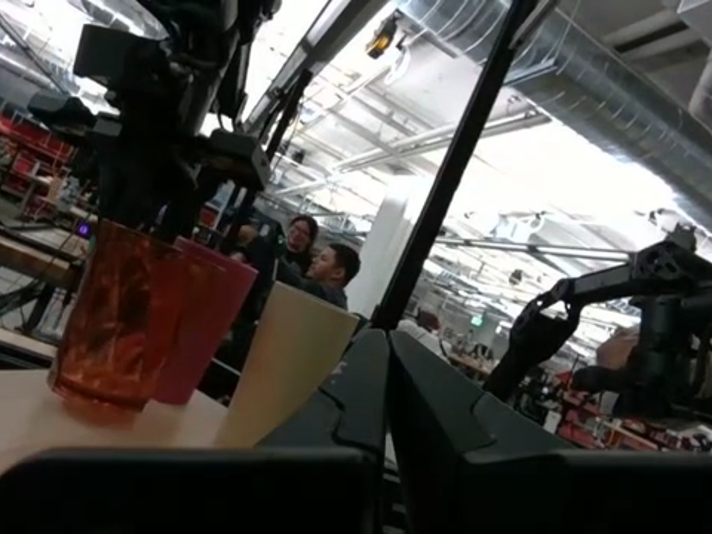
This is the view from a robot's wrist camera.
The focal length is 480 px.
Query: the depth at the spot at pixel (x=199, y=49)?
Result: 341 mm
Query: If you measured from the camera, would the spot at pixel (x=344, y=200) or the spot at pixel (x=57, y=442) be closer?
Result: the spot at pixel (x=57, y=442)
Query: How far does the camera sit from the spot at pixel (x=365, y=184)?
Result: 5537 mm
